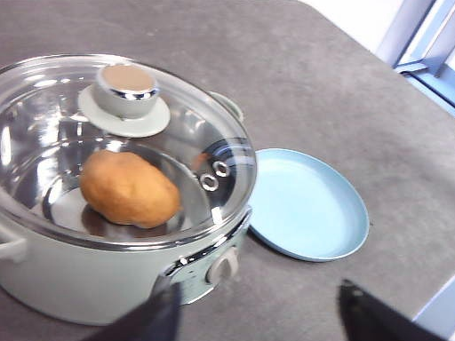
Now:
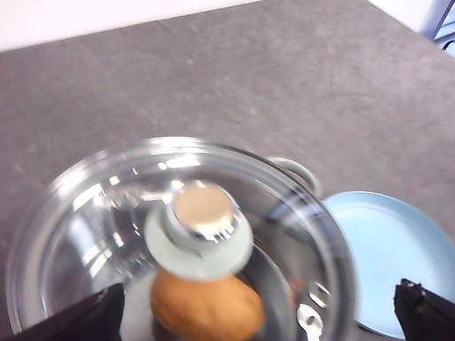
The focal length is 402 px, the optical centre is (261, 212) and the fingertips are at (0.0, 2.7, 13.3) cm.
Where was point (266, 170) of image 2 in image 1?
[192, 93]
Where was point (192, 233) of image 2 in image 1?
[115, 91]
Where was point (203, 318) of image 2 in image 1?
[124, 190]
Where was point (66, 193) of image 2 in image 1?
[19, 76]
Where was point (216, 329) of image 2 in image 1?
[134, 202]
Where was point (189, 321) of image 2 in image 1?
[111, 192]
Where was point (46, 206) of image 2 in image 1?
[1, 81]
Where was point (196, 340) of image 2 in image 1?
[117, 216]
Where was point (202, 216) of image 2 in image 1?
[127, 86]
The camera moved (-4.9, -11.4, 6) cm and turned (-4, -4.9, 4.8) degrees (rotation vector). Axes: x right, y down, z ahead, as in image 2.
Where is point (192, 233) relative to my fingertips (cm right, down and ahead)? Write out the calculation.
Same point in image 1: (115, 91)
Lens distortion: small
Without the rotation = (115, 91) rotated by (4, 4.9, -4.8) degrees = (139, 75)
Parallax in y = 75 - 233 = -158 px
Pixels from centre = 75 - 212 = -137 px
Depth = (focal length * move down - pixels from centre * move ahead) / parallax = (402 * (-11.4) - (-137) * 6) / (-158) = (-4582.8 - (-822)) / (-158) = -3760.8 / (-158) = 23.8 cm
Right of the camera = (x - centre x) * depth / focal length = (192 - 261) * 23.8 / 402 = -4.1 cm
Down from the camera = (y - centre y) * depth / focal length = (233 - 212) * 23.8 / 402 = 1.2 cm
Offset = (right, down, depth) - fingertips = (-4.1, 1.2, 23.8) - (0.0, 2.7, 13.3) = (-4.1, -1.5, 10.5) cm
Between the fingers? no
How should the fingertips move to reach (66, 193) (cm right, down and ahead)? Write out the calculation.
Same point in image 1: (19, 76)
Lens distortion: small
Without the rotation = (19, 76) rotated by (4, 4.9, -4.8) degrees = (47, 70)
Parallax in y = 70 - 193 = -123 px
Pixels from centre = 70 - 212 = -142 px
Depth = (focal length * move down - pixels from centre * move ahead) / parallax = (402 * (-11.4) - (-142) * 6) / (-123) = (-4582.8 - (-852)) / (-123) = -3730.8 / (-123) = 30.3 cm
Right of the camera = (x - centre x) * depth / focal length = (66 - 261) * 30.3 / 402 = -14.7 cm
Down from the camera = (y - centre y) * depth / focal length = (193 - 212) * 30.3 / 402 = -1.4 cm
Offset = (right, down, depth) - fingertips = (-14.7, -1.4, 30.3) - (0.0, 2.7, 13.3) = (-14.7, -4.1, 17.0) cm
Between the fingers? no
